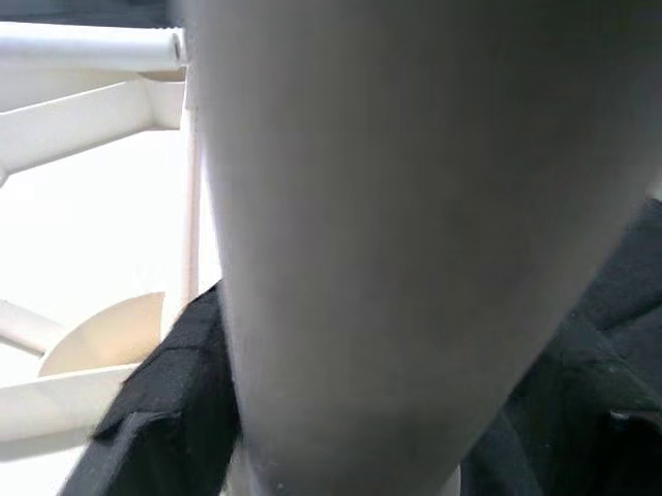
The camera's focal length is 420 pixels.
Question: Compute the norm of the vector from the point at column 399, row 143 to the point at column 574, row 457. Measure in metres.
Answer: About 0.06 m, straight-line.

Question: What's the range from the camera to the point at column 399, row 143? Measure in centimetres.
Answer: It's roughly 4 cm from the lens.

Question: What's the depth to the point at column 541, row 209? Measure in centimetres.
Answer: 4 cm or so.

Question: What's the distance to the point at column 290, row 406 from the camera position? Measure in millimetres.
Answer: I'd estimate 56 mm.

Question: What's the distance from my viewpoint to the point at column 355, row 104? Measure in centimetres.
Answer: I'd estimate 4 cm.

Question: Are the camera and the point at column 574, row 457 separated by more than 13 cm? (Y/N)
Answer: N.

